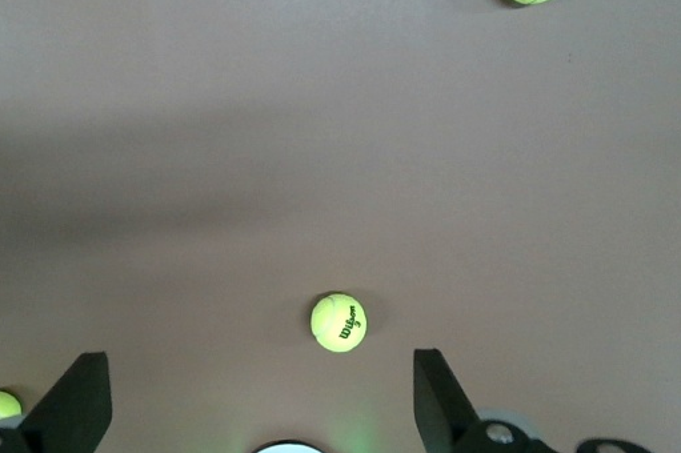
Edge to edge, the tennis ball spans 0.070 m.
